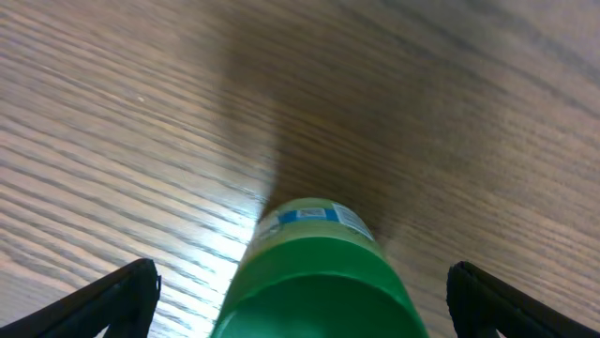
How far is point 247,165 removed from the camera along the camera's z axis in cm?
16.3

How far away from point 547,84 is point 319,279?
0.161m

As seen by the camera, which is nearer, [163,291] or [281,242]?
[281,242]

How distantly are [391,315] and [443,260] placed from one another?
104mm

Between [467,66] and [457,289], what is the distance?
118 mm

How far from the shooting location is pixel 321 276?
8.3 centimetres

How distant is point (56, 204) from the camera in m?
0.166

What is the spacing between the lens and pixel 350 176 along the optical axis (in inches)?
6.46

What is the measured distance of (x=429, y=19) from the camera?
0.502 feet

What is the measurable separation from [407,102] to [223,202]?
11.1 centimetres

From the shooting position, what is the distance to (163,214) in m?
0.167

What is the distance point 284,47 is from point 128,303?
0.422 ft

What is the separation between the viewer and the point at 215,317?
0.175m

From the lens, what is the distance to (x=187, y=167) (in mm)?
163

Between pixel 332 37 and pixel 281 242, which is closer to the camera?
pixel 281 242

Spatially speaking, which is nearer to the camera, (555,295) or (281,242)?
(281,242)

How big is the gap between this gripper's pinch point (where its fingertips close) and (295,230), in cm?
2.1

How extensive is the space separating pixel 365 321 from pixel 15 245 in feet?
0.652

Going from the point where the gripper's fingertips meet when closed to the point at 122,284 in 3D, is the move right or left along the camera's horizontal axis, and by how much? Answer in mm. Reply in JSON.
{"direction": "left", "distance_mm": 46}

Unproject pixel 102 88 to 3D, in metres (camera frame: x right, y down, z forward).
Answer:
(-0.104, -0.042, 0.158)

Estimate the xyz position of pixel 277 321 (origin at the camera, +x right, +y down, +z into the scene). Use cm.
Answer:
(-0.7, 4.2, 8.4)

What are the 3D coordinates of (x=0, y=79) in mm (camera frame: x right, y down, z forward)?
(-157, -47, 157)

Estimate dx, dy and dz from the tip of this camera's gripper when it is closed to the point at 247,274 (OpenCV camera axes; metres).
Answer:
(-0.017, -0.001, 0.001)

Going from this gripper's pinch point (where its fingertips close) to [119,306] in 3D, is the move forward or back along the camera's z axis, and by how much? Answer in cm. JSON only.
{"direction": "back", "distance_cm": 1.7}

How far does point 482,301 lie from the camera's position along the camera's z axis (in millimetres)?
76
